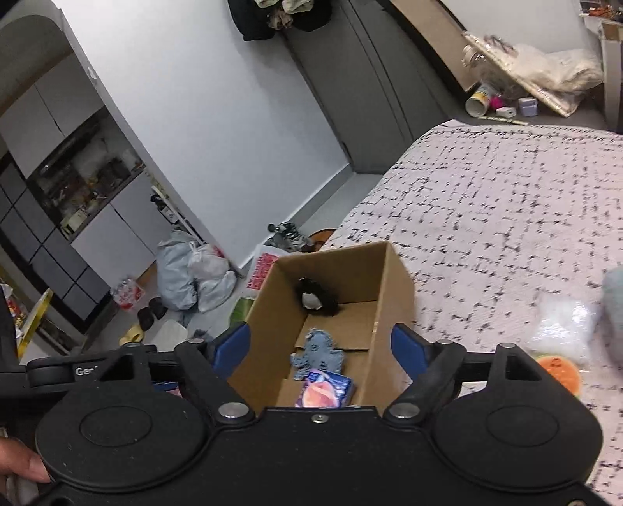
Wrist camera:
Q: How far off is the spot at x=128, y=215 from whoever took this picture? Report lengths in millimeters. Tell me briefly.
A: Maybe 1976 millimeters.
Q: Please tell me the depth of the octopus at x=319, y=354 as seen from the camera. Report lengths in millimeters. Tell me briefly.
A: That's 316 millimeters.
Q: Any idea how far the octopus at x=319, y=354 is from the patterned bedspread at x=487, y=187? Report lengths in millimeters. Tell me briefly.
A: My estimate is 354 millimeters.
Q: Between the spot at x=459, y=259 and the spot at x=332, y=24, what's the distance? Report lengths in millimeters. Tell me briefly.
A: Best guess: 1275 millimeters.
Q: Tell me how far into the scene the spot at x=459, y=259 sits, measured from the camera. Report lengths in millimeters. Tell me briefly.
A: 333 millimeters or so.
Q: 600 millimeters — is the patterned bedspread at x=487, y=187 closer than that to the camera?
A: yep
Q: Tell me if the spot at x=431, y=266 is nearer to the camera than 180 millimeters.
A: nope
